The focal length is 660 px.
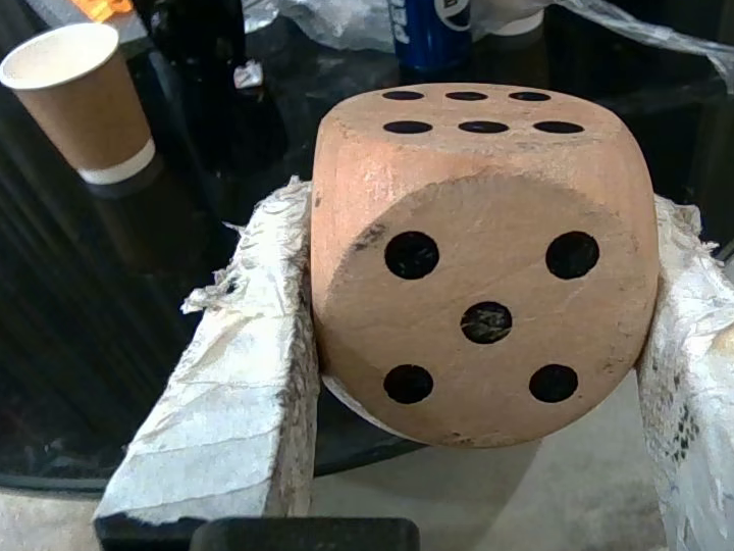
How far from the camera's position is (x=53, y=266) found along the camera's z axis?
1.531 ft

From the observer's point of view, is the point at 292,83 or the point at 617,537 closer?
the point at 292,83

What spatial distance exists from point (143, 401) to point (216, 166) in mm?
204

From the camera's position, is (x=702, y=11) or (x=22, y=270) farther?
(x=702, y=11)

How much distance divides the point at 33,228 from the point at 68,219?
0.026 meters

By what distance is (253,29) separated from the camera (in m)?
0.642

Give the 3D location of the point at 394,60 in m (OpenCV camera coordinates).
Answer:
(0.024, -0.189, 0.568)

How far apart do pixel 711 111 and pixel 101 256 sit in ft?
1.467

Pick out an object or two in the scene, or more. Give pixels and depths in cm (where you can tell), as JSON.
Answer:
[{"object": "brown paper cup", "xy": [79, 99], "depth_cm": 45.6}, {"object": "tan die", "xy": [484, 262]}]

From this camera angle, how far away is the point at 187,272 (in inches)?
17.27

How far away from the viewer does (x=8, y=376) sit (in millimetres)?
407

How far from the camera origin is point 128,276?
1.468 feet

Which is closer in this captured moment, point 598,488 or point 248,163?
point 248,163

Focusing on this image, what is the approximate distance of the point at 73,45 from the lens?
0.473m

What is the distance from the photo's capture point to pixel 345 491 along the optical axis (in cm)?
79.0

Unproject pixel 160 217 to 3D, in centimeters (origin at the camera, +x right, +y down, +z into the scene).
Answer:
(-14.8, -4.2, 48.3)

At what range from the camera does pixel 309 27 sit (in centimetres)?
59.5

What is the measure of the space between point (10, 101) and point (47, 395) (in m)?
0.365
